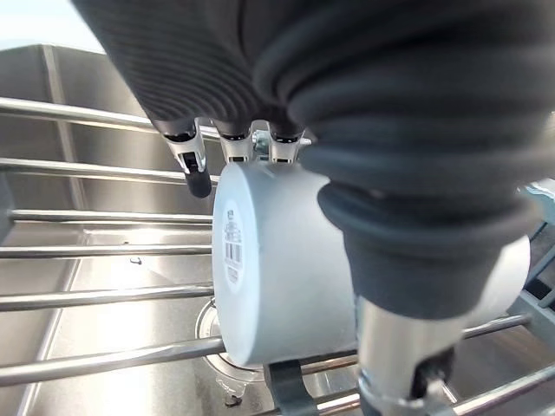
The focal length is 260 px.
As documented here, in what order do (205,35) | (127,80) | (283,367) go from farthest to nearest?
(283,367), (127,80), (205,35)

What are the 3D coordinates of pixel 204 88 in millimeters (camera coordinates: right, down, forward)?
(-25, -39, 83)

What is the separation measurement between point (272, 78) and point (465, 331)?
278 mm

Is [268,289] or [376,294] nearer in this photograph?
[376,294]

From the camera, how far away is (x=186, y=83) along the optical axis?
0.082 metres

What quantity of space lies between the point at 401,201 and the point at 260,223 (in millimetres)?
51

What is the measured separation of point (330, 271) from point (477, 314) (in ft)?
0.260

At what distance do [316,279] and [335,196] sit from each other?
0.039 meters

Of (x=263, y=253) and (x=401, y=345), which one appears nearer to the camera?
(x=401, y=345)

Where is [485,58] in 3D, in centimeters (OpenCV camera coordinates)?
(3.2, -2.5, 4.2)

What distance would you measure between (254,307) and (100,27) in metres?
0.091

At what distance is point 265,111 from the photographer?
0.103 meters

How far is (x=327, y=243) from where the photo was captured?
0.092 m

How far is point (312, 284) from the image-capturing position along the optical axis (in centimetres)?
9.2

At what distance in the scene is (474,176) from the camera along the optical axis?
0.049 metres

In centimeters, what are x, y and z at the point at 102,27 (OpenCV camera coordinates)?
(-4.6, -4.6, 6.6)

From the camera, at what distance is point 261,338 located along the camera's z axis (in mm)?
90

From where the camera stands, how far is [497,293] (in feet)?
0.390

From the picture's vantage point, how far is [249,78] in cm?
7.6

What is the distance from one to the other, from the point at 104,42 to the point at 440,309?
0.111m

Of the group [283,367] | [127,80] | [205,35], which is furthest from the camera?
[283,367]

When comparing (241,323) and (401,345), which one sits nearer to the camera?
(401,345)

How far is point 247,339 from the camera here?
0.095 m
